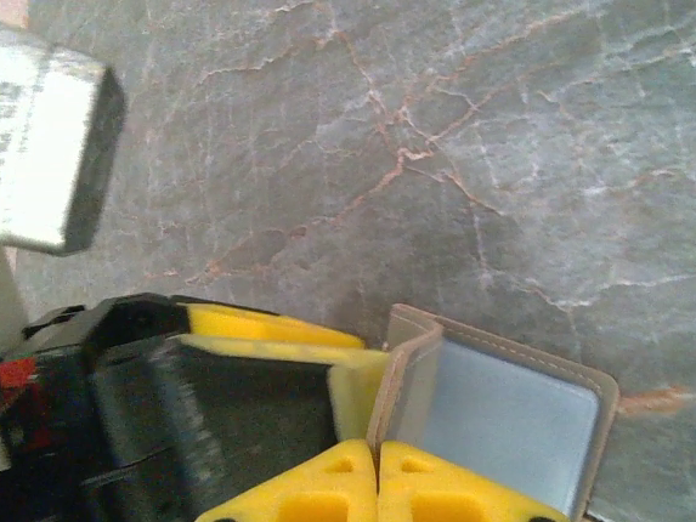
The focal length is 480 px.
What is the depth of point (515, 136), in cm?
14.3
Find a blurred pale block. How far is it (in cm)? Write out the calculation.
Location: (47, 146)
Edges: (56, 46), (56, 255)
Apparent size = 255 - 46 = 209 px
Actual size ≈ 4.2 cm
Depth = focal length * actual size / apparent size = 480 * 4.2 / 209 = 9.6 cm
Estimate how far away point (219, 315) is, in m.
0.153
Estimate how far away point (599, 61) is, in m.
0.128
